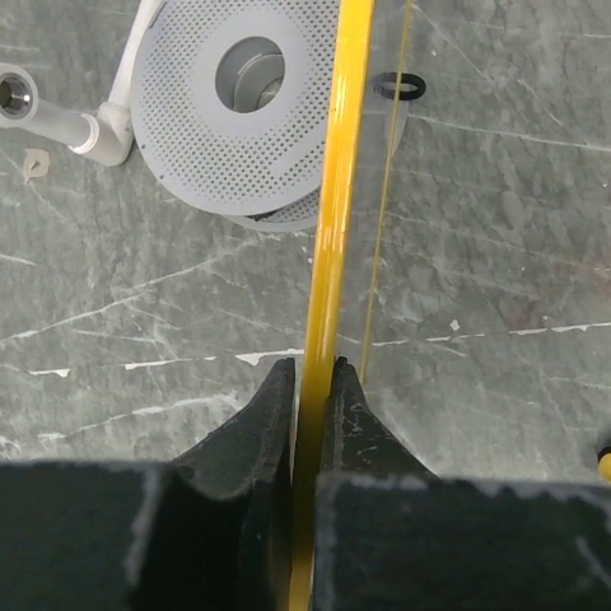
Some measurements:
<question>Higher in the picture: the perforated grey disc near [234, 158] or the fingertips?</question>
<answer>the perforated grey disc near [234, 158]</answer>
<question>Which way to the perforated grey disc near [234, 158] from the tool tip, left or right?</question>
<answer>left</answer>
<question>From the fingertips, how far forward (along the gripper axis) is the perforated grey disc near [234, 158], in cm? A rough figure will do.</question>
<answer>approximately 24 cm</answer>
